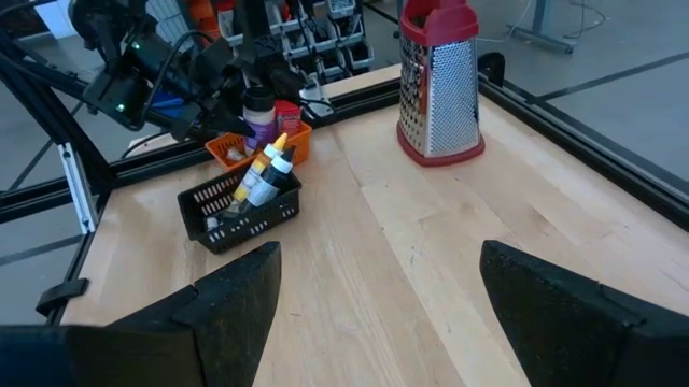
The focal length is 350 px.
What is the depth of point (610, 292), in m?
0.07
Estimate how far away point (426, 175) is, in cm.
52.7
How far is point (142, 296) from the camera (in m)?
0.45
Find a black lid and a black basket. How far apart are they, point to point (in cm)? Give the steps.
Black lid: at (259, 97), depth ≈ 54.7 cm
Black basket: at (205, 200), depth ≈ 51.8 cm
Offset in the image plane ≈ 17.8 cm
Depth offset = 54.7 − 51.8 = 2.9 cm
Distance = √(offset in the image plane² + depth offset²) = √(17.8² + 2.9²) = 18.0 cm
